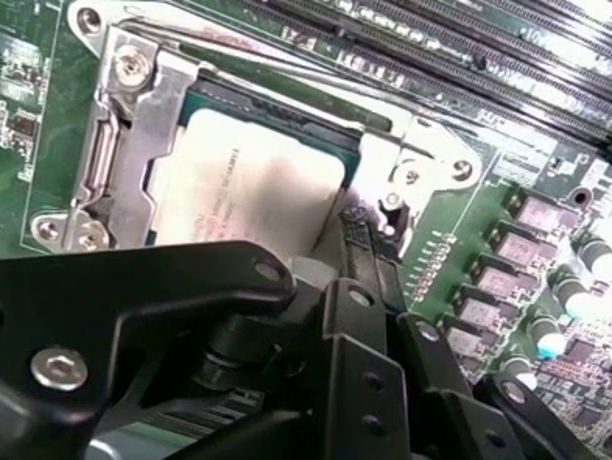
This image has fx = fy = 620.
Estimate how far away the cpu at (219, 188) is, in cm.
14.8
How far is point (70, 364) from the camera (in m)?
0.07
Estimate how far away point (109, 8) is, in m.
0.14
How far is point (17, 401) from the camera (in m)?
0.07
